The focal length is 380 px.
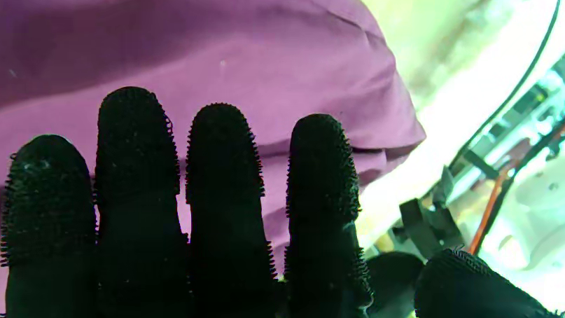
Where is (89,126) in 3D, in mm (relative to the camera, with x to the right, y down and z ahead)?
(-65, -11, 126)

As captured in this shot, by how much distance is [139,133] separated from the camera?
3.36 inches

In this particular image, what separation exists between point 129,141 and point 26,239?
3.0 centimetres

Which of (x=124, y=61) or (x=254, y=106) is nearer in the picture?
(x=124, y=61)

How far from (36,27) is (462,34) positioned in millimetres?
298

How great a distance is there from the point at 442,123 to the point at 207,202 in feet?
1.509

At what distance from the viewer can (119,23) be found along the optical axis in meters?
0.112

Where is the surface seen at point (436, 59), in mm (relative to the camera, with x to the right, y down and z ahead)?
(116, -75, 315)

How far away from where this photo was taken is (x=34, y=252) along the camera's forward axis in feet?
0.241

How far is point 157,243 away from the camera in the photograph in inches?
3.13

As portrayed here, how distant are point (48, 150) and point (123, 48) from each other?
1.89 inches

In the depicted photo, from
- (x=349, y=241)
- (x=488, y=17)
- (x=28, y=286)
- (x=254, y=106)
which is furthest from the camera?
(x=488, y=17)

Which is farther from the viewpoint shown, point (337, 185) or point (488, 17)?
point (488, 17)

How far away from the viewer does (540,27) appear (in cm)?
47.6

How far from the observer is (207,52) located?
14.3 cm

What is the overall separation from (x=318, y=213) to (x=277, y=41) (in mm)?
96

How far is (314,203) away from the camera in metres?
0.095

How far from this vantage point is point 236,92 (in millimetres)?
171

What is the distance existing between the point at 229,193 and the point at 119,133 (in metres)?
0.029

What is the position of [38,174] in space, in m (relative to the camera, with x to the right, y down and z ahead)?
(-0.053, 0.003, 0.078)

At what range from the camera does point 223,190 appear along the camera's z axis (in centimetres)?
9.1

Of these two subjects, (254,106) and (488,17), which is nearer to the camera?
(254,106)

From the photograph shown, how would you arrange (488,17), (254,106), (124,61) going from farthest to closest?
(488,17) > (254,106) > (124,61)
